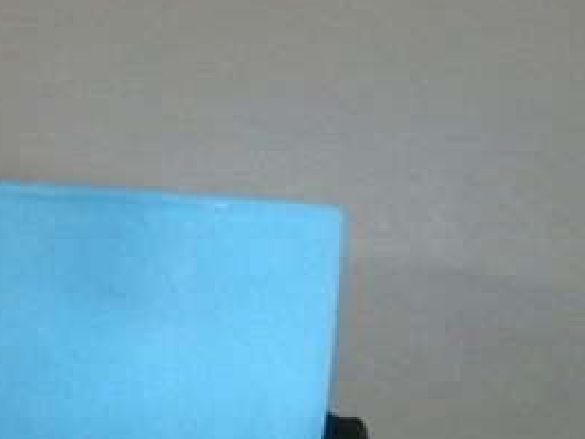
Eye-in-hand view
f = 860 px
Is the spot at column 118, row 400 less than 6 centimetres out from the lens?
no
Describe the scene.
A smooth light-blue object fills the lower left of the view, with a small black item partly visible beside its lower right edge. The rest of the view is a plain, blurry grey surface.
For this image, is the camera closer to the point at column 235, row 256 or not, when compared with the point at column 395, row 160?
yes
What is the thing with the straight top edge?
It is a smooth, plain light-blue object with a rounded corner, but exactly what it is can't be told from this view.
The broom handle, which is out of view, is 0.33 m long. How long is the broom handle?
The broom handle is 0.33 m long.
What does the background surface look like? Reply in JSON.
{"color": "grey", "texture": "plain"}
